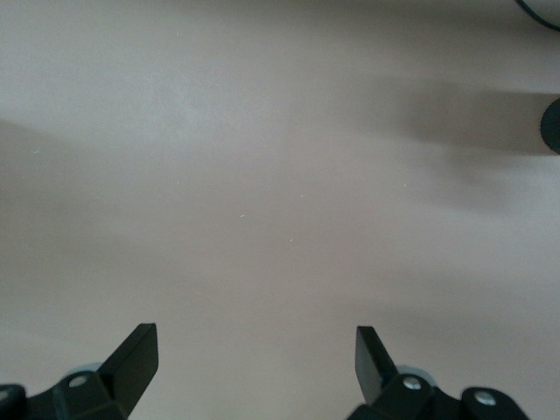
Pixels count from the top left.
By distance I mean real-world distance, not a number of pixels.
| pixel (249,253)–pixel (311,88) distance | 30.4 centimetres |
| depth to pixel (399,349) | 60.0 centimetres |
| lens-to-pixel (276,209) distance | 59.5 centimetres |
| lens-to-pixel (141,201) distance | 61.8 centimetres |
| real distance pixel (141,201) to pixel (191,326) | 25.1 centimetres |
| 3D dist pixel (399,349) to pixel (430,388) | 55.8 centimetres |
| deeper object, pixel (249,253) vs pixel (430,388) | Pixel (249,253) |
